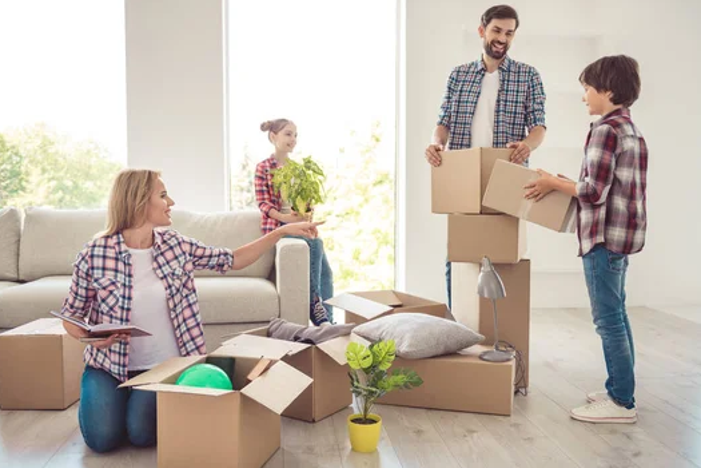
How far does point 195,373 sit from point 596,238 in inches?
58.3

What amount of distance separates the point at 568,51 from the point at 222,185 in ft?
8.78

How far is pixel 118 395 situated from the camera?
2.51 meters

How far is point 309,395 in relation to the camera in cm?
278

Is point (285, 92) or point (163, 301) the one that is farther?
point (285, 92)

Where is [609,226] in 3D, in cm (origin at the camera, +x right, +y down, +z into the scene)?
(94, -3, 266)

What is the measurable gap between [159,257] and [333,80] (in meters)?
3.02

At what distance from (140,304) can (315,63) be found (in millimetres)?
3149

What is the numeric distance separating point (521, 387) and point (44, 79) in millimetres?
3871

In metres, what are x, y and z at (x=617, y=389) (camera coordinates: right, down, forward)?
(1.01, 0.59, 2.79)

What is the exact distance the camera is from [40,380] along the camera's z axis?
2947 millimetres

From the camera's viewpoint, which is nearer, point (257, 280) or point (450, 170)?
point (450, 170)

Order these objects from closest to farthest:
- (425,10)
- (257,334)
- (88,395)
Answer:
(88,395), (257,334), (425,10)

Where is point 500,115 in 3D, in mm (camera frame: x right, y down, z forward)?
(700, -553, 3439)

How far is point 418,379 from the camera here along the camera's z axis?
2.59m

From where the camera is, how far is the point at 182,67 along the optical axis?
16.3ft

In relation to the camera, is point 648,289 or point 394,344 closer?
point 394,344

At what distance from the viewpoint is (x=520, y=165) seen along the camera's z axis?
300 centimetres

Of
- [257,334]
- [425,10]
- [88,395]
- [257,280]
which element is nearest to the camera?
[88,395]

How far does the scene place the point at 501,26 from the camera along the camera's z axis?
3265 millimetres

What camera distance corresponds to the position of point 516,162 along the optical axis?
3.06 m

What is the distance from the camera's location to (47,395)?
9.68 ft

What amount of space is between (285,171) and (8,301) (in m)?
1.42
